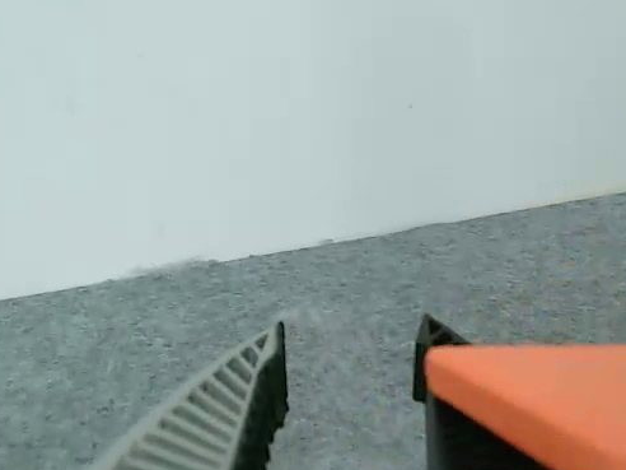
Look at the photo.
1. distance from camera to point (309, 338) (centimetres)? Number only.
37.7
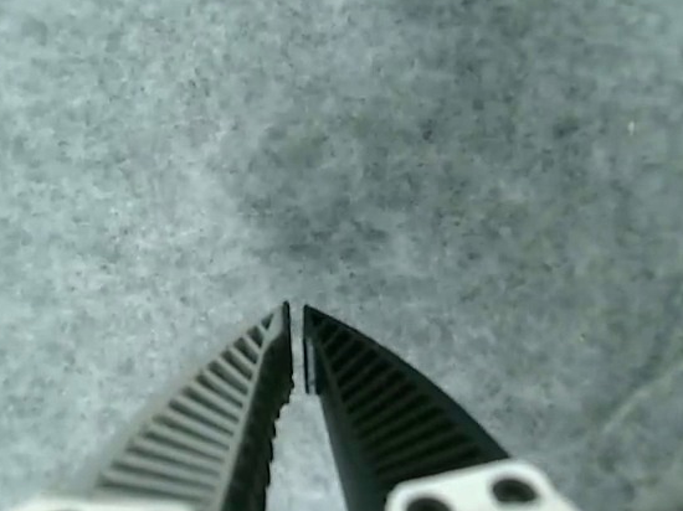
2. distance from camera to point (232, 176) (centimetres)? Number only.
12.8
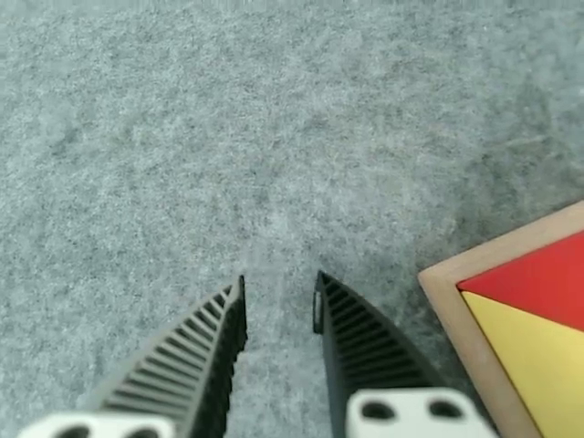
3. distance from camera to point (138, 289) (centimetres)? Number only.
18.3
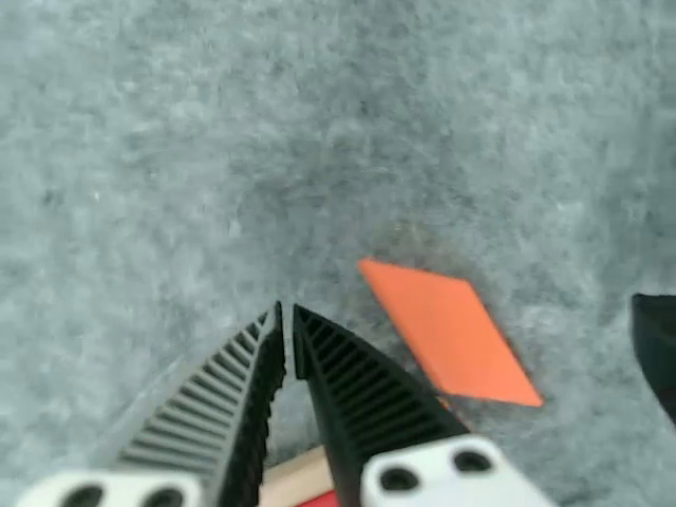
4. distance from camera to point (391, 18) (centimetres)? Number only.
13.2
